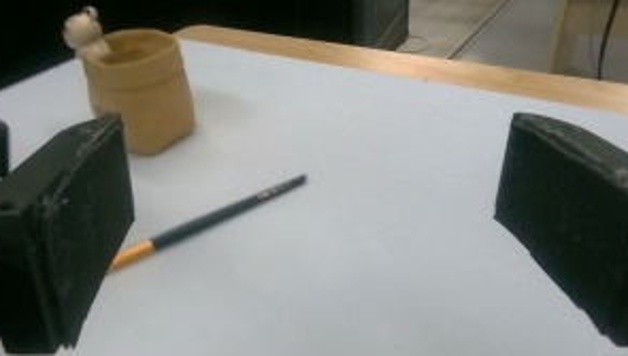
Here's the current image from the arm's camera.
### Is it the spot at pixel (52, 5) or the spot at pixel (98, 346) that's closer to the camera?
spot at pixel (98, 346)

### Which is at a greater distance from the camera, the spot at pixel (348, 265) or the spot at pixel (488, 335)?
spot at pixel (348, 265)

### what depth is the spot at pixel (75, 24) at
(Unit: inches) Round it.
12

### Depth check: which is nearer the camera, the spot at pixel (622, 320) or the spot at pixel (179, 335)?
spot at pixel (622, 320)

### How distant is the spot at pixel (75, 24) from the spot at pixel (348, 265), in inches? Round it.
10

